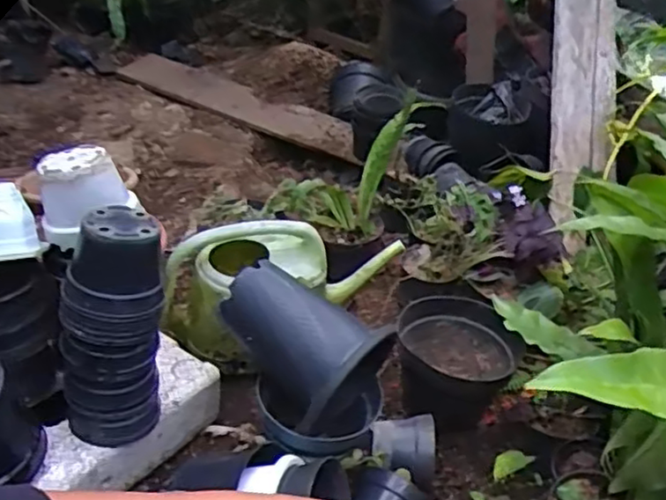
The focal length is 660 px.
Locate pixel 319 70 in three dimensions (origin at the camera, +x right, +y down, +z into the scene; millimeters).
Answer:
(-50, -660, 2422)

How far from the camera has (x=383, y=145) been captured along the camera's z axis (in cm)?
152.1

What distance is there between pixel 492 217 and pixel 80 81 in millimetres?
1689

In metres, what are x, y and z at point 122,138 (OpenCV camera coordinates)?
(-0.696, -0.368, 2.171)

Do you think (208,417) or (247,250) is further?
(247,250)

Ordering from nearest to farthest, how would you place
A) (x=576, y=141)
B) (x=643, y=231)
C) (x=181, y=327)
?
(x=643, y=231) < (x=181, y=327) < (x=576, y=141)

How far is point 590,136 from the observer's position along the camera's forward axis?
1.75 m

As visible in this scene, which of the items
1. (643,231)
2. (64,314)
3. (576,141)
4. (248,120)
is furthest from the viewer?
(248,120)

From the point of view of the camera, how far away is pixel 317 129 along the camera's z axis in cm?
216.2

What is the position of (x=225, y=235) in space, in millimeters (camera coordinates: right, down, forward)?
(-193, -26, 1187)

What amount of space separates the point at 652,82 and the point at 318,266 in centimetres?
112.4

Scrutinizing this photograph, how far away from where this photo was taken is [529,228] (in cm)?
140.4

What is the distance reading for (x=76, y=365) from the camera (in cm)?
87.5

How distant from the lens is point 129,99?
229.8 cm

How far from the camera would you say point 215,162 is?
1.99 m

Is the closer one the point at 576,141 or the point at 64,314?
the point at 64,314

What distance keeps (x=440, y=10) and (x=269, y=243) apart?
1.45m

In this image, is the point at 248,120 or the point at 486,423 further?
the point at 248,120

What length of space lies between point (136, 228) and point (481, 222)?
29.94 inches

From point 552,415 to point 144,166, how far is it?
1400mm

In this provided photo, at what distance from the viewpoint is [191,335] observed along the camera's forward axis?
48.30 inches

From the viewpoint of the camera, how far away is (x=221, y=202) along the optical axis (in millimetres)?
1653

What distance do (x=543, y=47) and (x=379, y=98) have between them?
703 mm
